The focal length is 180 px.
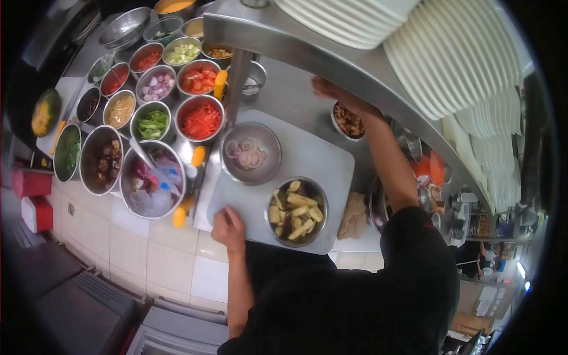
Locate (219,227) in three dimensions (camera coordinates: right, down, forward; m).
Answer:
(-0.132, 0.133, 0.391)

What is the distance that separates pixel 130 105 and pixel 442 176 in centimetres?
121.1

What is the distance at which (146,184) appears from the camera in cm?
37.1

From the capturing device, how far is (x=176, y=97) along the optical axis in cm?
45.5

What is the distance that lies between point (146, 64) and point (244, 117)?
1.297ft

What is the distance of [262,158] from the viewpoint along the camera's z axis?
0.485 meters

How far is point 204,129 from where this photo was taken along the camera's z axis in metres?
0.437

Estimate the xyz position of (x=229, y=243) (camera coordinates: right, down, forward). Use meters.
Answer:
(-0.117, 0.184, 0.417)

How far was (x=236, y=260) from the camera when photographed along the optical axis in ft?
1.323

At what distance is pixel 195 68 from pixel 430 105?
0.566 metres

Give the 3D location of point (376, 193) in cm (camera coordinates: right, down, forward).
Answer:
(32.6, 7.9, 52.5)

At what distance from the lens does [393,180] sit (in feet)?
1.001

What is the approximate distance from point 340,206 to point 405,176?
10.94 inches

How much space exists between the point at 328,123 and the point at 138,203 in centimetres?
62.1

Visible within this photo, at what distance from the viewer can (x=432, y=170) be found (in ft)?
1.769

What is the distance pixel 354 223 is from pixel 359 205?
2.42 inches

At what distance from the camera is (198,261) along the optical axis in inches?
45.04

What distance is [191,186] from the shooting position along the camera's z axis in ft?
1.533
